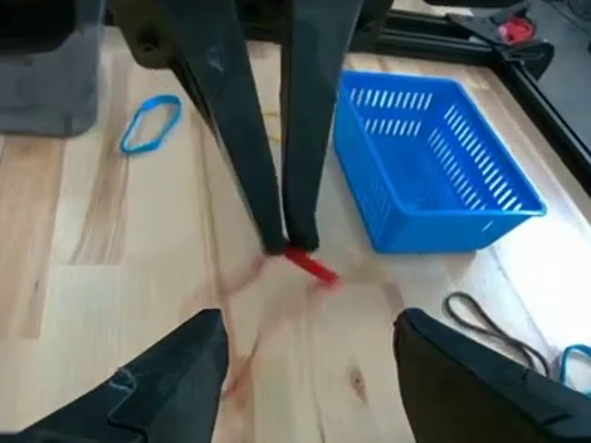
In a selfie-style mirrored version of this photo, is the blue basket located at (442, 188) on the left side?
Yes.

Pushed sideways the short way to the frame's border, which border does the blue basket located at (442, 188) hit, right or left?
Right.

